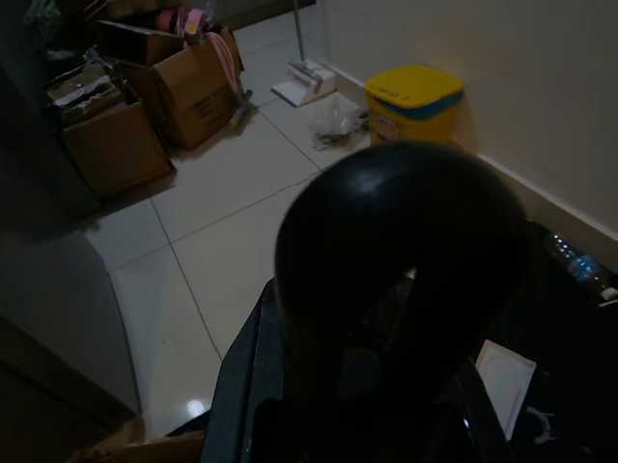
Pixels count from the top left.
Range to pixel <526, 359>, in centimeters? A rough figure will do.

Somewhere near 84cm.

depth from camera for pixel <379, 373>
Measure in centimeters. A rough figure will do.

7cm.

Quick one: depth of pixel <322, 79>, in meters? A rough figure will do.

Somewhere near 1.70m.

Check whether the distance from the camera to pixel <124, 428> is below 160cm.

yes

